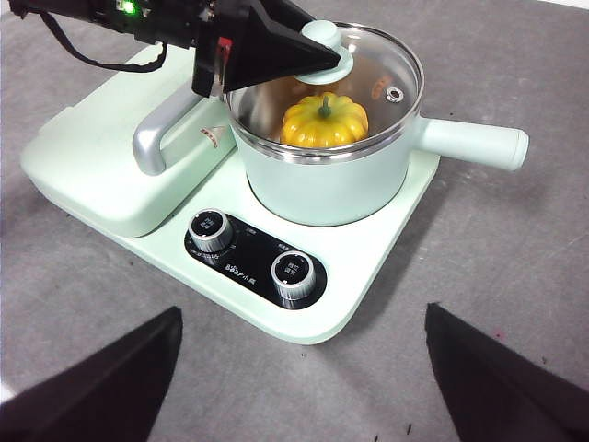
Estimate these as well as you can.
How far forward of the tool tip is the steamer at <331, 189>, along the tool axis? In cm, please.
around 20.0cm
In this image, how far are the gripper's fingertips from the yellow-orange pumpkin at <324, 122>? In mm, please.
around 261mm
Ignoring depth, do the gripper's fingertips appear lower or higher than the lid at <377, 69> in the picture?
lower
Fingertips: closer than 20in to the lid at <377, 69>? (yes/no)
yes
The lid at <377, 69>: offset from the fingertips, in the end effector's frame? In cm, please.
right: 6.2cm, up: 6.3cm, forward: 26.2cm
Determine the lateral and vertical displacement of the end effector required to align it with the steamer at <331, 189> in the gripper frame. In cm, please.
right: 2.2cm, down: 2.1cm
